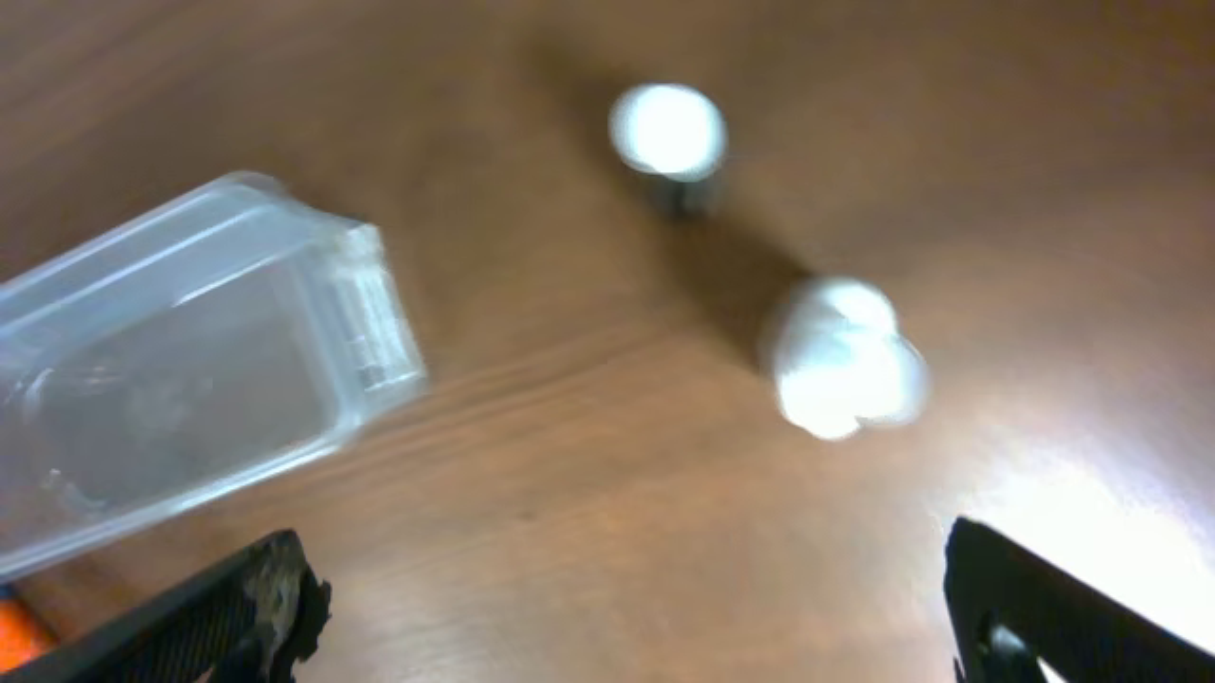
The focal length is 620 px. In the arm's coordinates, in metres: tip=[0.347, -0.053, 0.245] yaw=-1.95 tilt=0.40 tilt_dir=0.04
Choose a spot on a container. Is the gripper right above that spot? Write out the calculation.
Container: at (209, 351)
Spot straight below the gripper: (680, 371)
Offset right in the image ≈ -0.305 m
Offset up in the image ≈ 0.003 m
Image right, in the arm's axes = (cos(yaw), sin(yaw)) = (cos(-1.95), sin(-1.95)) = (-0.370, -0.929)
Image up, in the arm's axes = (-sin(yaw), cos(yaw)) = (0.929, -0.370)
Move = offset right × image right + offset up × image up = -0.305 × (-0.370, -0.929) + 0.003 × (0.929, -0.370) = (0.116, 0.282) m
New position = tip + move = (0.347, -0.053) + (0.116, 0.282) = (0.463, 0.229) m
Length of the move = √(0.116² + 0.282²) = 0.305 m
Lined up (within 0.02 m)? 0.305 ≥ 0.02, so no
